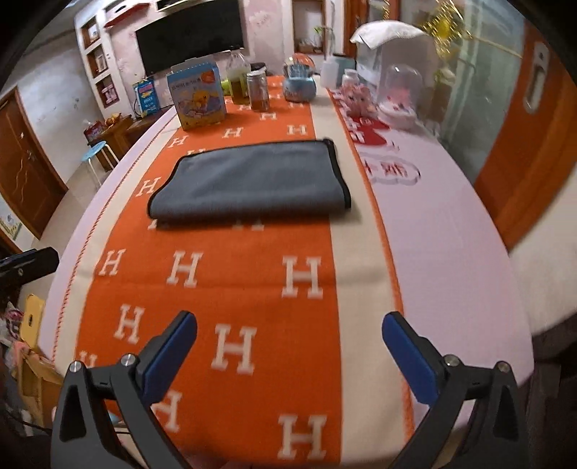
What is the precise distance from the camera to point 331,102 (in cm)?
54.9

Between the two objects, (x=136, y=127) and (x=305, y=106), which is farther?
(x=136, y=127)

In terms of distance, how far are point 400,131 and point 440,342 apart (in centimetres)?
49.2

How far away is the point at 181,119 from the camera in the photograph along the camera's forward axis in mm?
469

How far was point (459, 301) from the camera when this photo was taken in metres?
0.21

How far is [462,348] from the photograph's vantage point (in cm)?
18.2

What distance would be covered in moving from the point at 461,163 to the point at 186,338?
0.75m

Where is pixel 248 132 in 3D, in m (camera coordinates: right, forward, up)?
(-0.094, 0.449, 0.264)

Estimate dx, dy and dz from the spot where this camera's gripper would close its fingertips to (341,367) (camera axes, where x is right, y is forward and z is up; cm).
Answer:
(5.0, 6.1, -8.1)

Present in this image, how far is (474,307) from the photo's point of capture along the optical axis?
8.13 inches

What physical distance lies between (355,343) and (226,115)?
2.033 ft

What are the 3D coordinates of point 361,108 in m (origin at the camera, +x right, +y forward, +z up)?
(0.190, 0.478, 0.369)

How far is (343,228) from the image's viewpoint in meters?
0.28

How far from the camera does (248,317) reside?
224 millimetres

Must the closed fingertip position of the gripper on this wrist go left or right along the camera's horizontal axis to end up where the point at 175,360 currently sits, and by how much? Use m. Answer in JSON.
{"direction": "left", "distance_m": 0.054}

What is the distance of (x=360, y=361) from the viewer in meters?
0.19

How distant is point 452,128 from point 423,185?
0.49 m

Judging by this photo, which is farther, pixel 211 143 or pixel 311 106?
pixel 311 106

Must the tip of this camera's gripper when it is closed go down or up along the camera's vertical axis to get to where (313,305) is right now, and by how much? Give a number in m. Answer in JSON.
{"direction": "down", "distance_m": 0.025}

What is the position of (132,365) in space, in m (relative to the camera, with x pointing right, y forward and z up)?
(-0.062, 0.062, -0.047)

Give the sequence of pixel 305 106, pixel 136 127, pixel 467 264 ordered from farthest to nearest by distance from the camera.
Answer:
pixel 136 127, pixel 305 106, pixel 467 264

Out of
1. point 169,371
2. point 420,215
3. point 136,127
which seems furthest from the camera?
point 136,127

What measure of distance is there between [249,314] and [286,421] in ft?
0.39

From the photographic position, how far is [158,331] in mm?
215

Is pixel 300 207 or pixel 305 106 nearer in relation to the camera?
pixel 300 207

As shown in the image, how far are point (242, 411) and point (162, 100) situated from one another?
2.81m

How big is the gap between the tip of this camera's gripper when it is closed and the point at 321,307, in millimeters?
107
